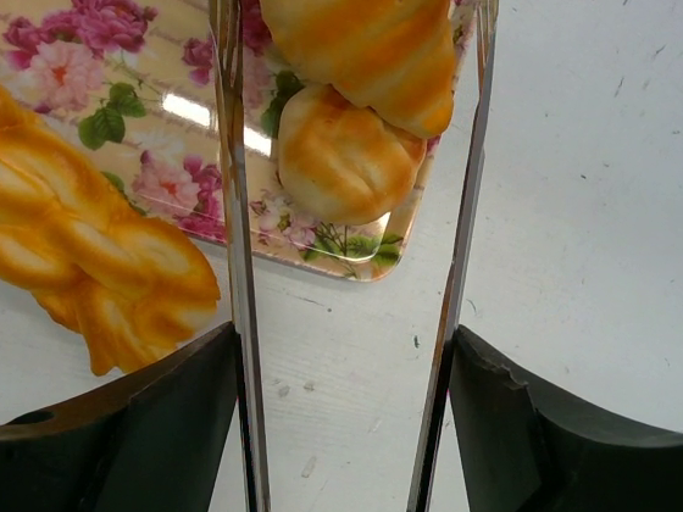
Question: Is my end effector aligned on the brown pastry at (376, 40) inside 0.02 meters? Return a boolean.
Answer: False

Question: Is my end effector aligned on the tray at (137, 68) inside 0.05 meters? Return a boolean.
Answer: False

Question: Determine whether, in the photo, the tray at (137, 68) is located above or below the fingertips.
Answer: Above.

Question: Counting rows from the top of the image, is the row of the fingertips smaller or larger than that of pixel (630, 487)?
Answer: Smaller.

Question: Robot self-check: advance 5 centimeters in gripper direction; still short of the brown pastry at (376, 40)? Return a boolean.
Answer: True

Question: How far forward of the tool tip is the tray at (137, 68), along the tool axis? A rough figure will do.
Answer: About 0.15 meters.

